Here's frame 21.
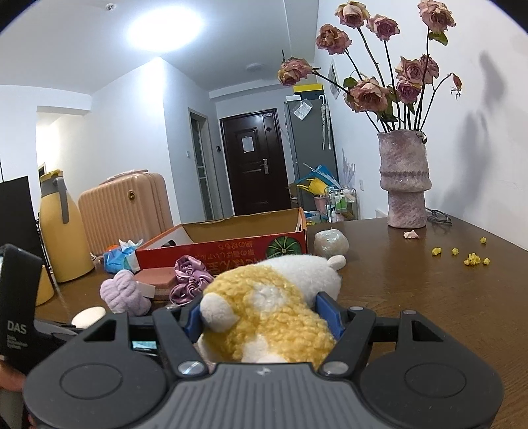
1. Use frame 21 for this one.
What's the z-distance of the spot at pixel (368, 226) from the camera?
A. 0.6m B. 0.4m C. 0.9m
A.
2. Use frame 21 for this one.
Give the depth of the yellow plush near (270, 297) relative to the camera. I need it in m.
0.1m
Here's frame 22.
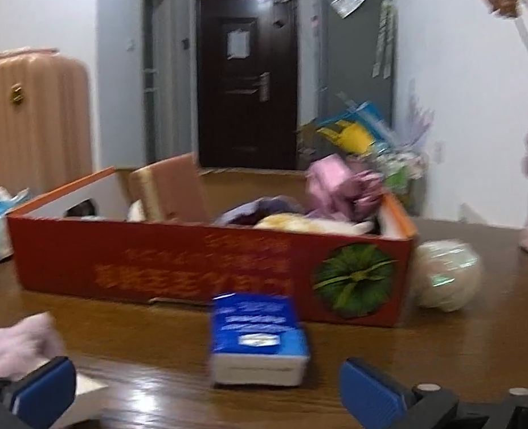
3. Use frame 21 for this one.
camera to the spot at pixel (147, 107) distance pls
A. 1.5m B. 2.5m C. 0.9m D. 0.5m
B.
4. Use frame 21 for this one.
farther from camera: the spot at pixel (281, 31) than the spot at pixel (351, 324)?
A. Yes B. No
A.
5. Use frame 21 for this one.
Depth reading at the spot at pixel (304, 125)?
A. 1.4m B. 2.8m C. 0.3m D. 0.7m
B.
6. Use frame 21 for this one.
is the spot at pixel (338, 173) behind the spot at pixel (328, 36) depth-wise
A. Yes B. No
A.
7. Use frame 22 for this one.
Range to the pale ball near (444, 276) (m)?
0.3m
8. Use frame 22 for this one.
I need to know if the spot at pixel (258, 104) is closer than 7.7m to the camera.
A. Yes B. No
A.
